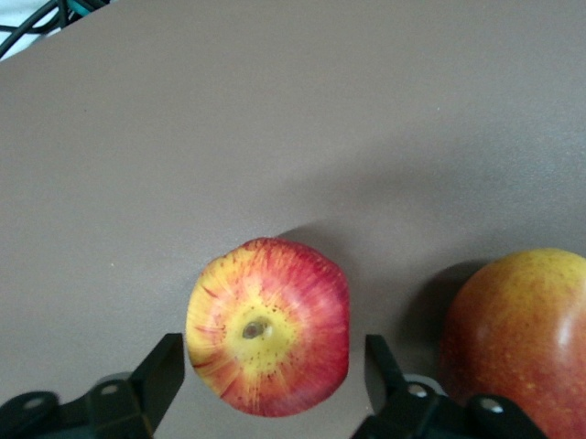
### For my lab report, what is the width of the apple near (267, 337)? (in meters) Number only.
0.060

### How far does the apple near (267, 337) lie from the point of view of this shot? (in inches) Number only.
5.2

